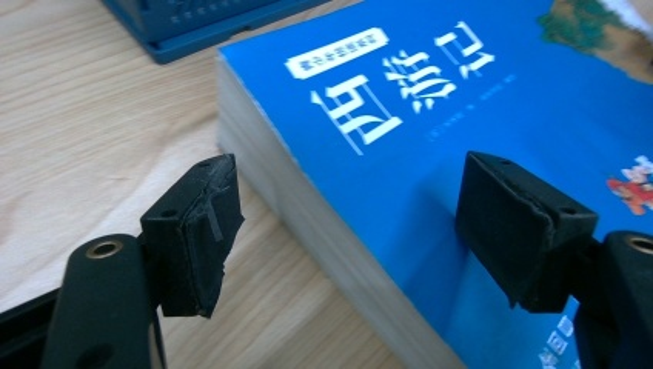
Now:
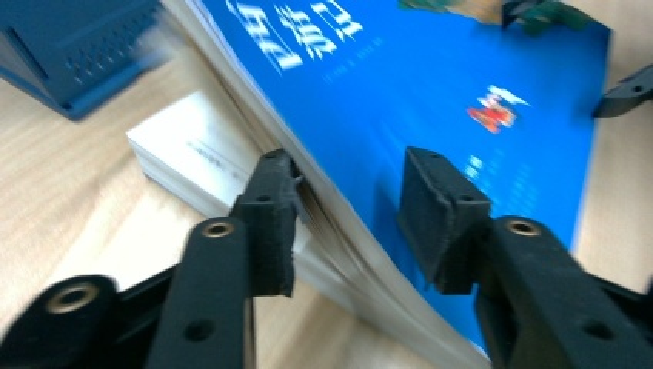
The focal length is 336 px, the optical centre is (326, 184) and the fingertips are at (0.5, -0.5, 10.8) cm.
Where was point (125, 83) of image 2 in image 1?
[233, 33]
